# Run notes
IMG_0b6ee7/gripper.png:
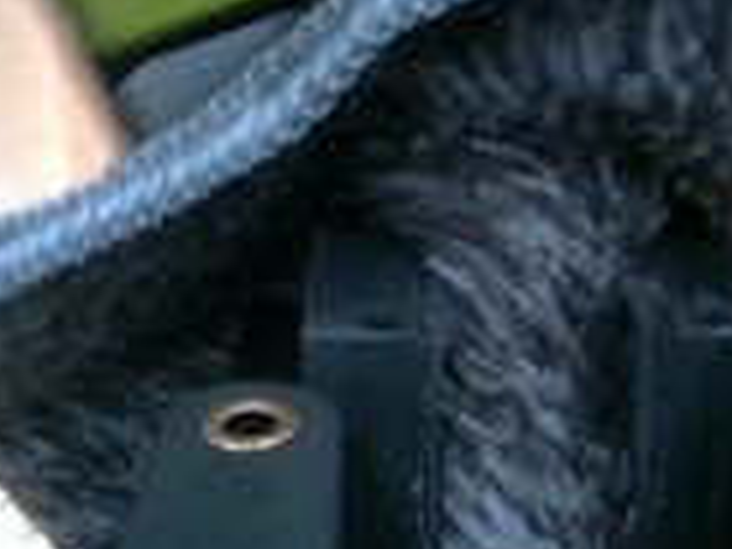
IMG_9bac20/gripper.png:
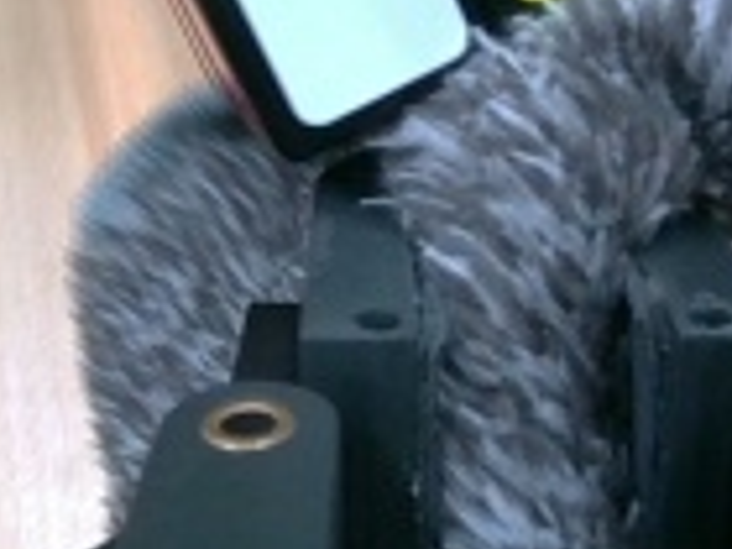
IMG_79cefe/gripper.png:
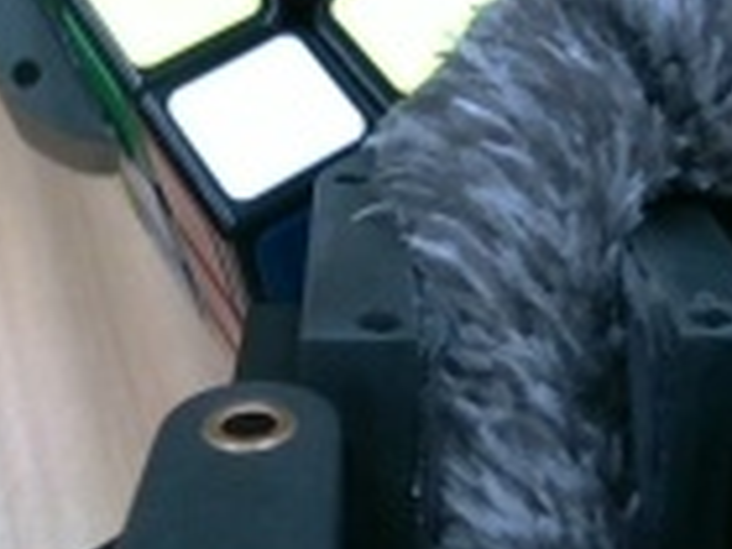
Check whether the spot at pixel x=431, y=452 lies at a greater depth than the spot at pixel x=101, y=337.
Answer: No.
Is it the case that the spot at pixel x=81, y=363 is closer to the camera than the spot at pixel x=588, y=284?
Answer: No.
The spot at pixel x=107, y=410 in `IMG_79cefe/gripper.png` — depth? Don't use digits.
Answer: Twenty-two centimetres.
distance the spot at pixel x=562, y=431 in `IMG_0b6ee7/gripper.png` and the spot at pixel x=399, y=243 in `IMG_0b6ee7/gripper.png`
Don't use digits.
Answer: Two centimetres.
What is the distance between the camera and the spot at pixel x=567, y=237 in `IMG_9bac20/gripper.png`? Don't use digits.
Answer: Nine centimetres.
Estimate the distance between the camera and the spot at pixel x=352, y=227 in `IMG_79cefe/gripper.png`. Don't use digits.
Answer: Nine centimetres.
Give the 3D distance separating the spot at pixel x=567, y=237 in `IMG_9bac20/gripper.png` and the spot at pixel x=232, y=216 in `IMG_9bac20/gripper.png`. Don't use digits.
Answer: Three centimetres.
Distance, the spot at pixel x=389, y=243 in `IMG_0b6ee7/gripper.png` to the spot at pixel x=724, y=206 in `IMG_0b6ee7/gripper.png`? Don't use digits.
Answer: Three centimetres.
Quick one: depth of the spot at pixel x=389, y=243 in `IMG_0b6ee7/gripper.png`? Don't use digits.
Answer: Nine centimetres.
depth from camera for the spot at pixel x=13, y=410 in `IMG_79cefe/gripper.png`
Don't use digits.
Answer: Twenty-two centimetres.
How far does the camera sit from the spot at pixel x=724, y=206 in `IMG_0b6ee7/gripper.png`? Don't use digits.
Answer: Nine centimetres.
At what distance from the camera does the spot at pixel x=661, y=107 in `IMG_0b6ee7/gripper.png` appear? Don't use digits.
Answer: Eight centimetres.
